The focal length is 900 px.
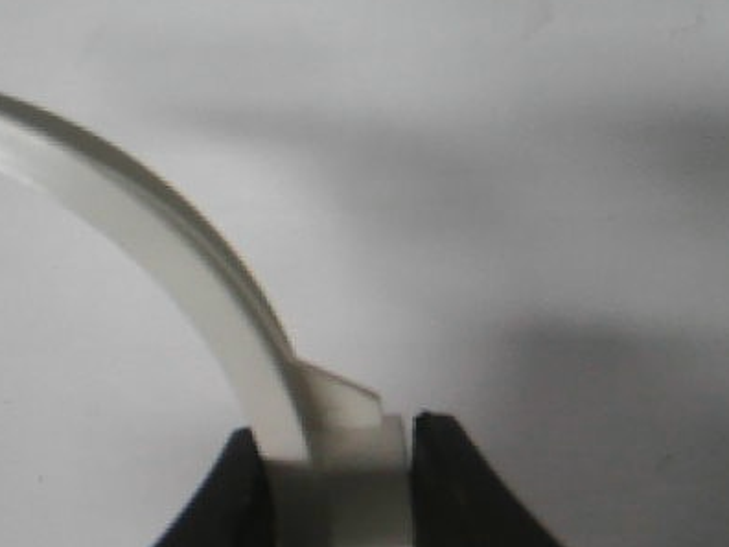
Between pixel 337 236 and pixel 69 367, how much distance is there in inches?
2.71

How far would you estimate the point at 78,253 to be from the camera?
8.03 inches

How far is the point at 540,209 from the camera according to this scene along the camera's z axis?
0.194m

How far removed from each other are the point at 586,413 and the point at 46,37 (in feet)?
0.473

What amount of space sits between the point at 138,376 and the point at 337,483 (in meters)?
0.109

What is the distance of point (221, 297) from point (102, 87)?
0.117 metres

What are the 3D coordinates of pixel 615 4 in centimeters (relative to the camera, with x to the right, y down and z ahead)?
(5.2, -5.6, 18.8)

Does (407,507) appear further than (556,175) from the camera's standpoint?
No

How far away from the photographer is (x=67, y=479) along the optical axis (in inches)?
8.23

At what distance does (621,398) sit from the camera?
0.642 ft

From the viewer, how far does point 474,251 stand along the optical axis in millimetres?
196

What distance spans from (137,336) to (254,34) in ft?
0.237

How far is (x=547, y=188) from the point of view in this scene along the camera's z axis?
0.193 m

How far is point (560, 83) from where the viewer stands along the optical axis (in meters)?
0.191

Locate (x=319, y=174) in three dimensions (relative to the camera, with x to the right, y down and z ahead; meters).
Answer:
(-0.010, -0.022, 0.197)

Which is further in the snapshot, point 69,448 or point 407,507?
point 69,448

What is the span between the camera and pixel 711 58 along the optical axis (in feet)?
0.615

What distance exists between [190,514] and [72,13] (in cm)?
14.4

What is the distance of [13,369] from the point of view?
0.682 feet

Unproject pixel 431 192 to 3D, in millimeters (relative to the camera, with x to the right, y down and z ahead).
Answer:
(14, -17, 195)

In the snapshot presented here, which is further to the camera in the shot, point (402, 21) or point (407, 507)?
point (402, 21)
